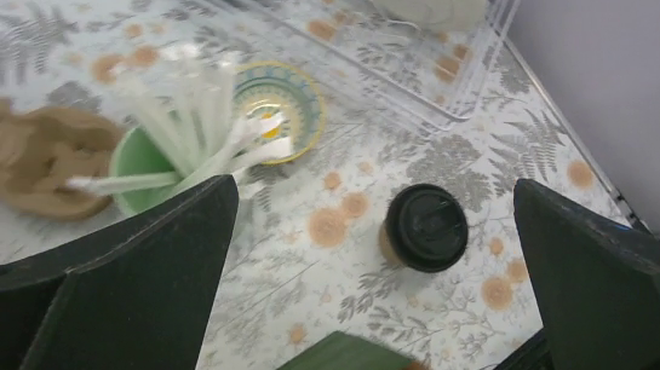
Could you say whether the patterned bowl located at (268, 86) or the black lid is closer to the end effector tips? The black lid
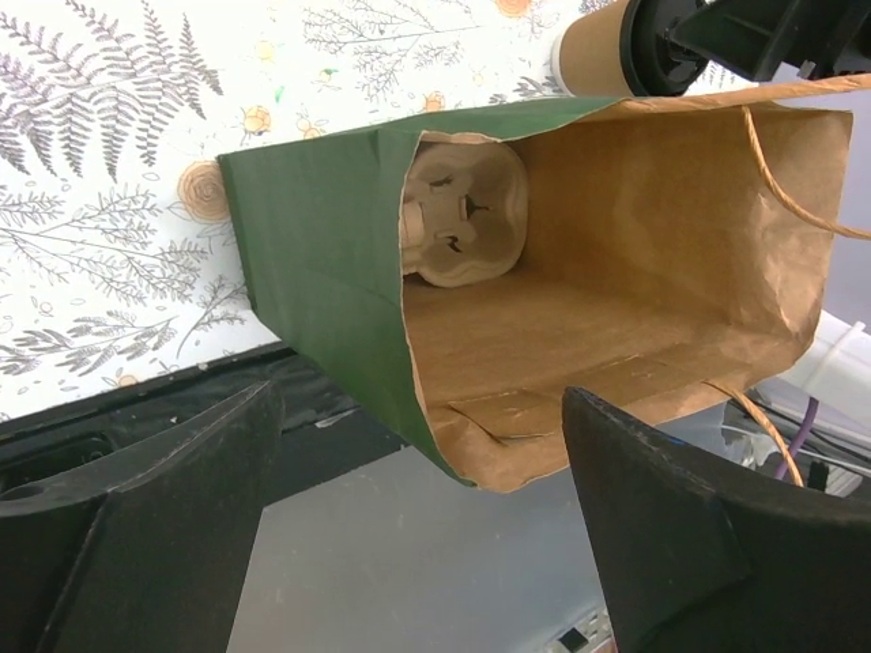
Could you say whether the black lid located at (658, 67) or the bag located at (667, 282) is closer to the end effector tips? The bag
